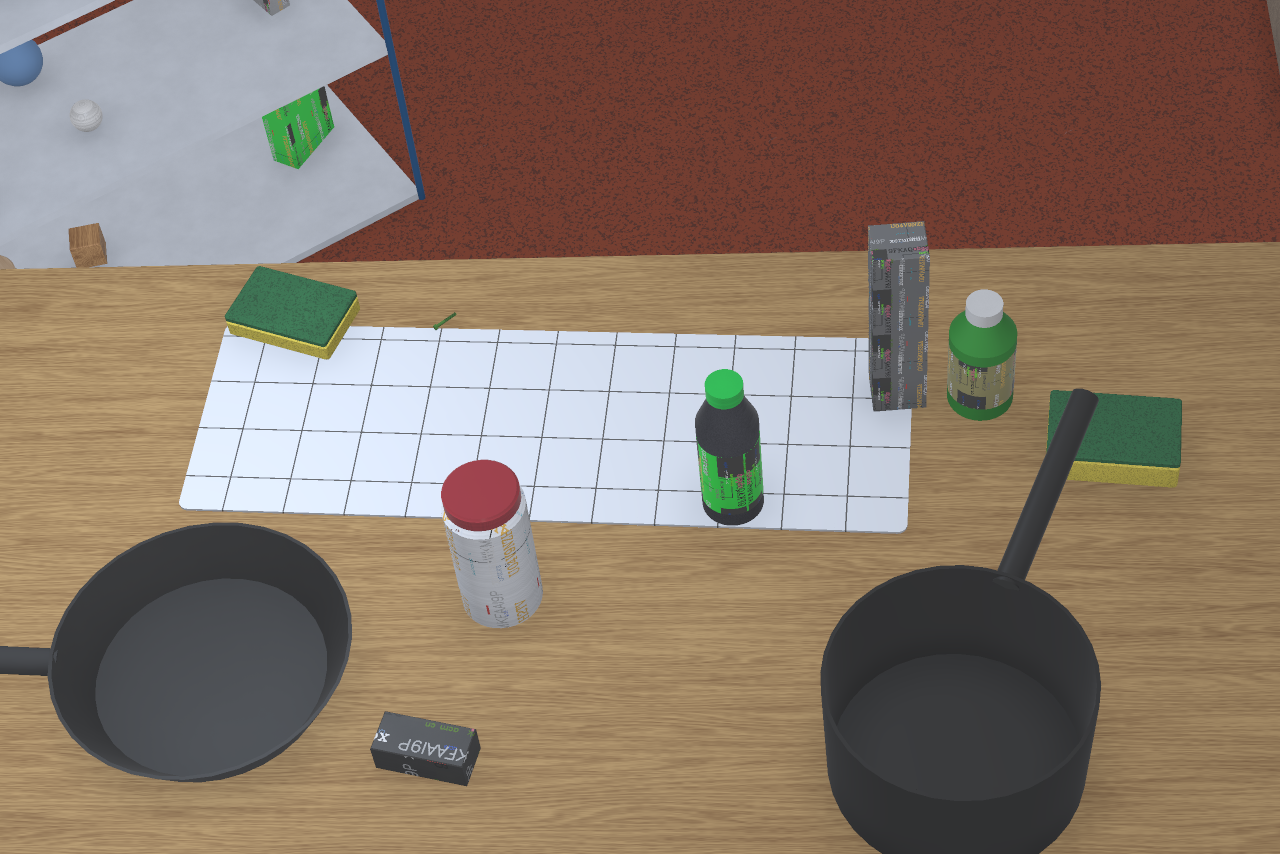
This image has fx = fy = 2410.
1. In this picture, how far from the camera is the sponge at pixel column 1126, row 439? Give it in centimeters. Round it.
Maybe 196 centimeters.
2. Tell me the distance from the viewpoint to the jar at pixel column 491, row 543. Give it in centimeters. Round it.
183 centimeters from the camera.
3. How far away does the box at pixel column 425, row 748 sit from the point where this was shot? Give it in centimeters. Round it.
Around 183 centimeters.
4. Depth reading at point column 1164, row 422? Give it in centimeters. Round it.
Estimated at 197 centimeters.
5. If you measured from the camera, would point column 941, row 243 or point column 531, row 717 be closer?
Point column 531, row 717, I think.
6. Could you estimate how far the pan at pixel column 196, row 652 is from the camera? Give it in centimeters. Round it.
The camera is 193 centimeters from the pan at pixel column 196, row 652.
